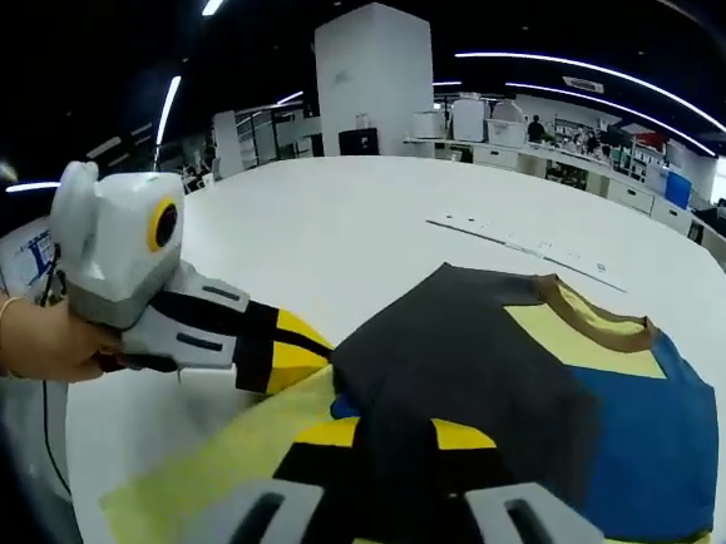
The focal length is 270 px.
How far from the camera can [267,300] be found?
0.251 m

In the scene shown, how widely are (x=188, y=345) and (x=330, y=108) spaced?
3.310m

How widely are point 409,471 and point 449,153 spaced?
129.66 inches

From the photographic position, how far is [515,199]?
471mm

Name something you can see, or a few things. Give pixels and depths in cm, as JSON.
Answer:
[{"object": "long thin white strip", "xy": [519, 247], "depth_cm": 29.3}, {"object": "garment", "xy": [477, 365], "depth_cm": 15.0}, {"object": "template", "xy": [213, 478], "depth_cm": 10.0}]

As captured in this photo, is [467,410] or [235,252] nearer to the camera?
[467,410]

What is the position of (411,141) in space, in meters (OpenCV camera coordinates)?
(0.442, -1.282, 2.316)

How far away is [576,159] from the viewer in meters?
1.665

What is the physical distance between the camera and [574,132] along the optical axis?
3.524m

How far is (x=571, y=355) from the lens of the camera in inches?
5.58

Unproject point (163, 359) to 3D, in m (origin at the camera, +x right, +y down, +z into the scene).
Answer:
(-0.105, 0.041, 0.103)

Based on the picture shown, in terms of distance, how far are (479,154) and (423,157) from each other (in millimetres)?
878

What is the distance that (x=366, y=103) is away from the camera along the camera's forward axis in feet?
8.005

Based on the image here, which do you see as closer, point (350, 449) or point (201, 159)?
point (350, 449)

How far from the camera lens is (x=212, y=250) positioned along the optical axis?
0.397 meters

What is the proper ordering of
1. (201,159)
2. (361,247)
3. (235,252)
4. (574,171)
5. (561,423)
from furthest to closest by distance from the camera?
(201,159), (574,171), (235,252), (361,247), (561,423)

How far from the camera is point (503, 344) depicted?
0.163 meters

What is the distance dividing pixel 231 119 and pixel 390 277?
649.3cm
